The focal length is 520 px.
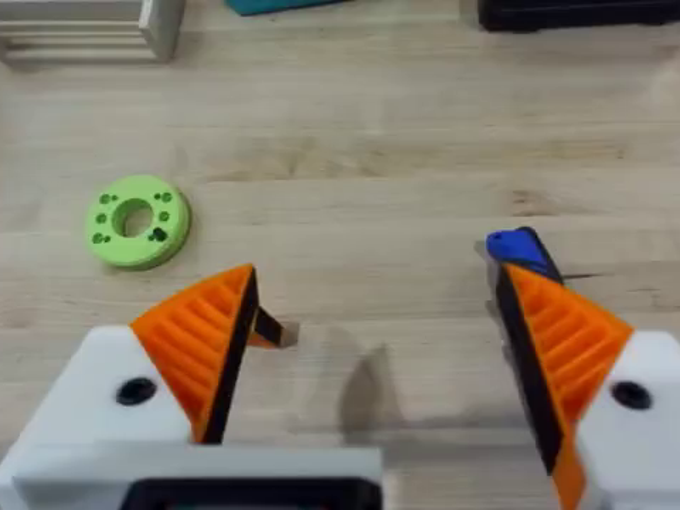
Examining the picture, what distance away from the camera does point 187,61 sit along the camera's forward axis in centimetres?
55.2

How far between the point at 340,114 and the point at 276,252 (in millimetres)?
155

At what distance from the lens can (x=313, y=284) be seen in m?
0.459

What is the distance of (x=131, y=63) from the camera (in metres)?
0.558

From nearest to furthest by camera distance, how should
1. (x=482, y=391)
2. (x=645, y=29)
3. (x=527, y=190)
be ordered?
(x=482, y=391) → (x=527, y=190) → (x=645, y=29)

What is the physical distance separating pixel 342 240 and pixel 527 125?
21.2 cm

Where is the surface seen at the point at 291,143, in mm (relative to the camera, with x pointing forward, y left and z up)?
(507, 47, 109)

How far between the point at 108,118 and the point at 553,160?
44.2cm

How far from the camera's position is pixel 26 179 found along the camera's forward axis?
52.3cm

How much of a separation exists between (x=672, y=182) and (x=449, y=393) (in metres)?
0.282

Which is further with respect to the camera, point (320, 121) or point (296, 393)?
point (320, 121)

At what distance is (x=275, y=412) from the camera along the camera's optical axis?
1.402 feet

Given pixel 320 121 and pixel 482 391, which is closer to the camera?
pixel 482 391

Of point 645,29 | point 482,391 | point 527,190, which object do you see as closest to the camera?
point 482,391

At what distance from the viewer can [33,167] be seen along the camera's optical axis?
1.728ft

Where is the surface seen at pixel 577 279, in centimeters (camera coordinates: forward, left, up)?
(43.6, -20.5, -2.2)

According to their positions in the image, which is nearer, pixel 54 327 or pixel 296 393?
pixel 296 393

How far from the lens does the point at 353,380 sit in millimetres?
429

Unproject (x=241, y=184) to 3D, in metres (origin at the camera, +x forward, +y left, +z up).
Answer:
(0.498, 0.093, 0.067)

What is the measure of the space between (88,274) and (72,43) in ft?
0.849

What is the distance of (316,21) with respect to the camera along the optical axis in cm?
55.2

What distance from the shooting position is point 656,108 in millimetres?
480

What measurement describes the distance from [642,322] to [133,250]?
439 millimetres
